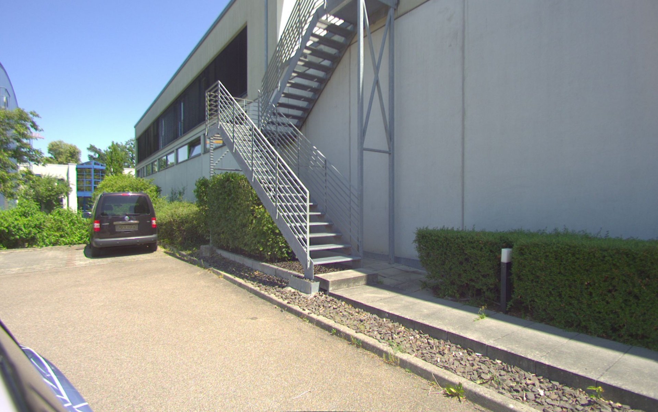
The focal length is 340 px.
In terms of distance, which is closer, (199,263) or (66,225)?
(199,263)

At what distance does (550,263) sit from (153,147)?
3046 centimetres

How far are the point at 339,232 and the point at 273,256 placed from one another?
1483 mm

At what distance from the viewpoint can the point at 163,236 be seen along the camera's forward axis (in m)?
11.8

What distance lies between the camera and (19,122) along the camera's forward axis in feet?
47.0

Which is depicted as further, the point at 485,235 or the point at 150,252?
the point at 150,252

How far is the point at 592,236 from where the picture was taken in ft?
13.6

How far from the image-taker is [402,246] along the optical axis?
665 centimetres

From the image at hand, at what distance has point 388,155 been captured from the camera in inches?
273

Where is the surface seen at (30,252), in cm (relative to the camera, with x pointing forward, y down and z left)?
(1151, 156, 989)

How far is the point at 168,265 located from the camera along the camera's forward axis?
336 inches

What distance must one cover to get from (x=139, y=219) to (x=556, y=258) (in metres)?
10.3

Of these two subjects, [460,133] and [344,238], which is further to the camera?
[344,238]

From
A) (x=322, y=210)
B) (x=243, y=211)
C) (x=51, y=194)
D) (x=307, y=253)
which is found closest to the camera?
(x=307, y=253)

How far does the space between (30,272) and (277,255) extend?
6054 millimetres

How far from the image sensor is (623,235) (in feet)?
13.1

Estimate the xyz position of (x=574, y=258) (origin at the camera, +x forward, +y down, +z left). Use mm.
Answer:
(3323, 500, -2438)

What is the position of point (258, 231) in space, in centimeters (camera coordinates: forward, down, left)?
(668, 50, 127)

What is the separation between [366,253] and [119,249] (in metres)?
7.68

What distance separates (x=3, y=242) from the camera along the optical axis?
38.5ft

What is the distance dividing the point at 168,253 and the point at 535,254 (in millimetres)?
9862

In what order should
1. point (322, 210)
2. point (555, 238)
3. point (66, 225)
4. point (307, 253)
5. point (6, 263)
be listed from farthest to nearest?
point (66, 225) → point (6, 263) → point (322, 210) → point (307, 253) → point (555, 238)

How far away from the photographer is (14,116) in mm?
13829
